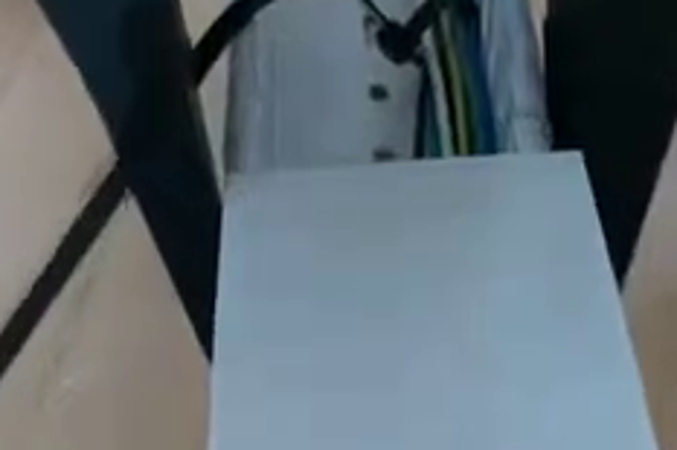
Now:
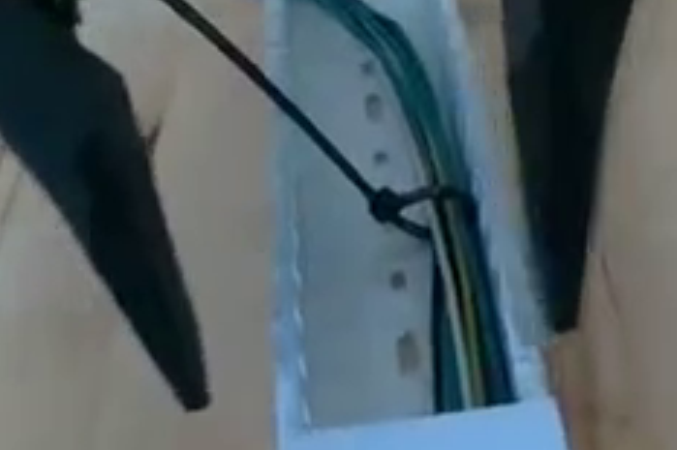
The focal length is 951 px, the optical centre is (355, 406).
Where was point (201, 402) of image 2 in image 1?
moved
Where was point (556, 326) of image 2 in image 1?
moved
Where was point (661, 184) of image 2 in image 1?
out of view
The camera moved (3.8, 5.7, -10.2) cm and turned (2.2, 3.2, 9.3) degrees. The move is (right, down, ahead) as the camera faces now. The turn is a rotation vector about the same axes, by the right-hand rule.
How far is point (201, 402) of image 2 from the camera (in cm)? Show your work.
Match in image 1: it moved, so can't triangulate
Depth by eye ≈ 17.3 cm
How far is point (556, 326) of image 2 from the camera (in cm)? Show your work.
Match in image 1: it moved, so can't triangulate
Depth by eye ≈ 17.1 cm
